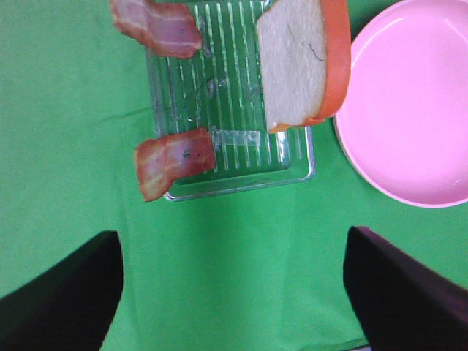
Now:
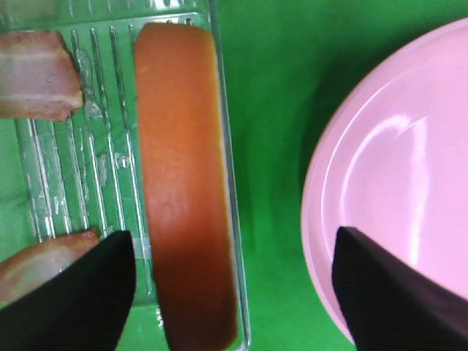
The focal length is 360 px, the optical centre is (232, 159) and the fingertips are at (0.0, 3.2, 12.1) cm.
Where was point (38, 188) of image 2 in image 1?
[169, 102]
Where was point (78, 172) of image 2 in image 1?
[195, 91]
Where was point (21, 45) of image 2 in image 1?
[167, 11]
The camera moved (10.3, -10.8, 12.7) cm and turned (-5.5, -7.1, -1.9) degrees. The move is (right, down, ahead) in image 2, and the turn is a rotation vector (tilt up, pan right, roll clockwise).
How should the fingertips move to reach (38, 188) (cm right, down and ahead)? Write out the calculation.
Same point in image 1: (169, 102)
Lens distortion: small
Without the rotation = (169, 102) rotated by (5.5, 7.1, 1.9) degrees = (216, 66)
Parallax in x = 216 − 38 = 178 px
Pixels from centre = 216 − 232 = -16 px
Depth = (focal length × move right − pixels from centre × move ahead) ÷ parallax = (360 × 10.3 − (-16) × 12.7) ÷ 178 = (3708 − (-203.2)) ÷ 178 = 3911.2 ÷ 178 = 22.0 cm
Right of the camera ≈ -11.7 cm
Down from the camera ≈ 1.7 cm
Offset = (right, down, depth) − fingertips = (-11.7, 1.7, 22.0) − (0.0, 3.2, 12.1) = (-11.7, -1.5, 9.9) cm
Between the fingers? no
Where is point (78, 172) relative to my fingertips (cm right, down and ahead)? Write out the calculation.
Same point in image 1: (195, 91)
Lens distortion: small
Without the rotation = (195, 91) rotated by (5.5, 7.1, 1.9) degrees = (242, 54)
Parallax in x = 242 − 78 = 164 px
Pixels from centre = 242 − 232 = 10 px
Depth = (focal length × move right − pixels from centre × move ahead) ÷ parallax = (360 × 10.3 − 10 × 12.7) ÷ 164 = (3708 − 127) ÷ 164 = 3581 ÷ 164 = 21.8 cm
Right of the camera = (x − centre x) × depth ÷ focal length = (78 − 232) × 21.8 ÷ 360 = -9.3 cm
Down from the camera = (y − centre y) × depth ÷ focal length = (172 − 159) × 21.8 ÷ 360 = 0.8 cm
Offset = (right, down, depth) − fingertips = (-9.3, 0.8, 21.8) − (0.0, 3.2, 12.1) = (-9.3, -2.4, 9.7) cm
Between the fingers? no
